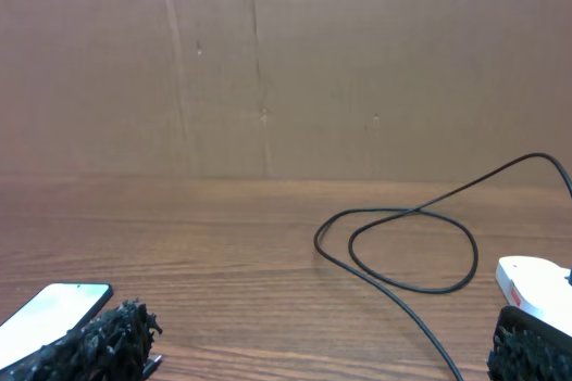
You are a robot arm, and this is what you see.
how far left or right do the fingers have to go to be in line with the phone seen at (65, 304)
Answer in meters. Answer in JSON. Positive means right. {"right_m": -0.261}
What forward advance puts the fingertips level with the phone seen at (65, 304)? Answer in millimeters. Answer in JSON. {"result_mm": 198}
